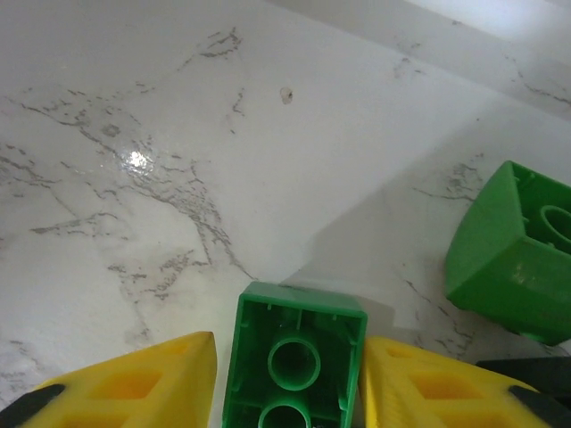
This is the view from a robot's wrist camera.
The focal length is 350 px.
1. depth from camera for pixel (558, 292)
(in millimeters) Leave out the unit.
80
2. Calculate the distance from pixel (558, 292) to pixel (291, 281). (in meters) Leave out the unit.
0.067
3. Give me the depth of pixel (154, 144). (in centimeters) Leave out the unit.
11.1
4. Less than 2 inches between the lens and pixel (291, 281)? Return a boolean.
false
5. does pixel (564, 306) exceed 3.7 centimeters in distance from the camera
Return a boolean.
true
